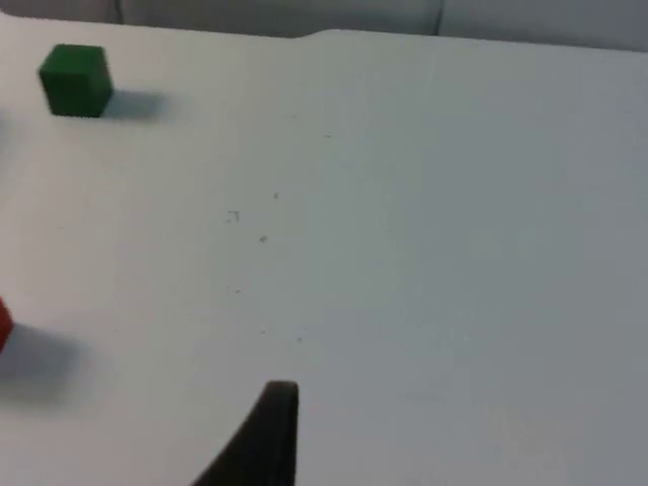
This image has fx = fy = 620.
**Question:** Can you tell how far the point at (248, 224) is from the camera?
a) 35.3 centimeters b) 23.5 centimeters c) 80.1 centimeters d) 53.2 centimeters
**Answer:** d

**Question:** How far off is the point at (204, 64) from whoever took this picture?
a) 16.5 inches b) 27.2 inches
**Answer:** b

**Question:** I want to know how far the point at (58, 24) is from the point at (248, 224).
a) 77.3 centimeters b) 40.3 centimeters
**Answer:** b

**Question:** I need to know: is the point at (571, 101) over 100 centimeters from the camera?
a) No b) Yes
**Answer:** a

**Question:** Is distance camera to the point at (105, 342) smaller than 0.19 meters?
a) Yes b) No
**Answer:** b

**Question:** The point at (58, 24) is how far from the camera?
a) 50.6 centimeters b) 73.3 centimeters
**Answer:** b

